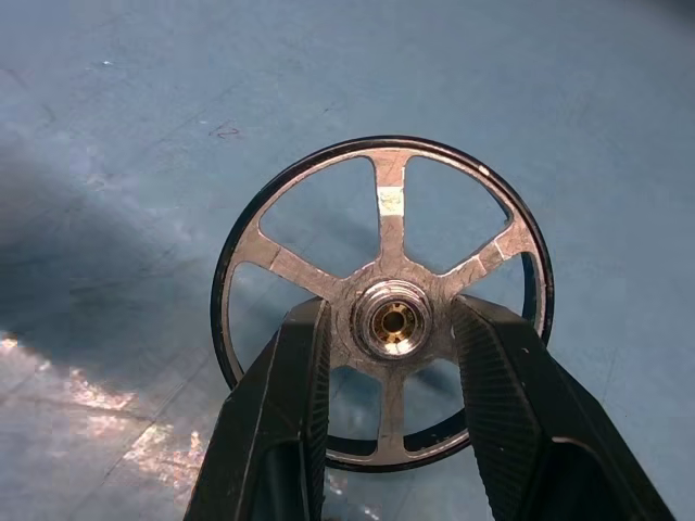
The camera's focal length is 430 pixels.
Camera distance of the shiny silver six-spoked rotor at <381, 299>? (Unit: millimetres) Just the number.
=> 99
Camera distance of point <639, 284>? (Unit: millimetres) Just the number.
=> 200
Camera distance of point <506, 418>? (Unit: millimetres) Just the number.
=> 69
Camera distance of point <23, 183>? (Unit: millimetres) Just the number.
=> 149
